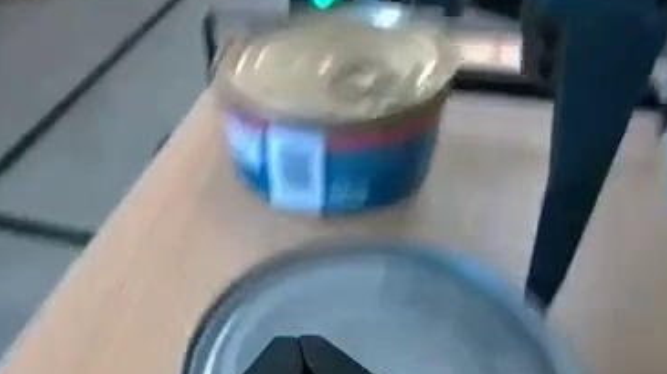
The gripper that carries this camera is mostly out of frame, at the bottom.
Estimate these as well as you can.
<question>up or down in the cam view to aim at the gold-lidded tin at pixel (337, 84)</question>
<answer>Up</answer>
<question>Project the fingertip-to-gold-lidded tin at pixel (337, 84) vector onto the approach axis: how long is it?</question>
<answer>11.5 cm</answer>
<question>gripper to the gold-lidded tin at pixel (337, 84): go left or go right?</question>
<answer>Right</answer>
